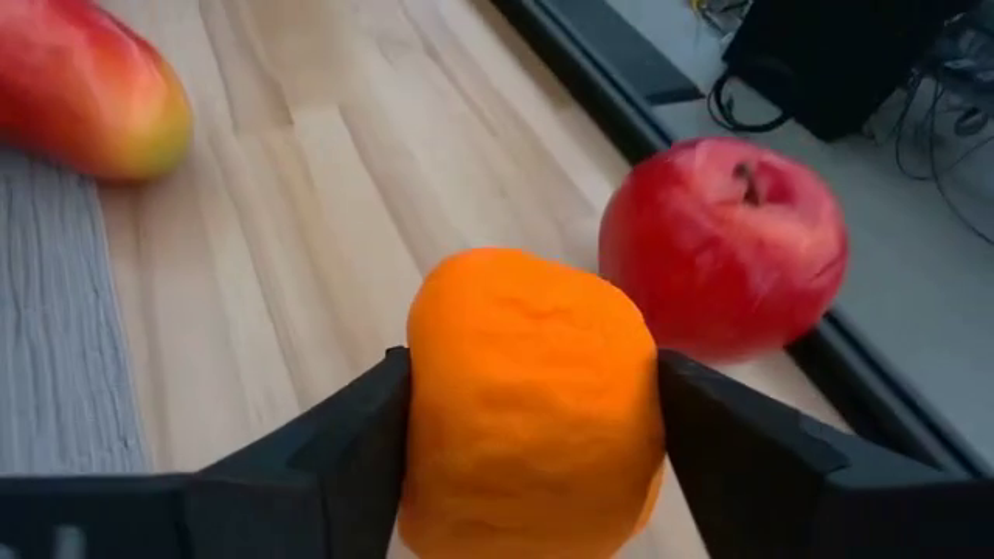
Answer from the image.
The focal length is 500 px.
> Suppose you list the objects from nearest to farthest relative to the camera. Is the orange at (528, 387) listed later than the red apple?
no
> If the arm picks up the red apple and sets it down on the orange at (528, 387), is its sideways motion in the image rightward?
no
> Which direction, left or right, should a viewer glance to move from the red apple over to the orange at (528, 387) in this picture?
left
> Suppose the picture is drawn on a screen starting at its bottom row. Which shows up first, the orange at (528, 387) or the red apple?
the orange
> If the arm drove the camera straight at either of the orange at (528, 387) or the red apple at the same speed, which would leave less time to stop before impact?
the orange
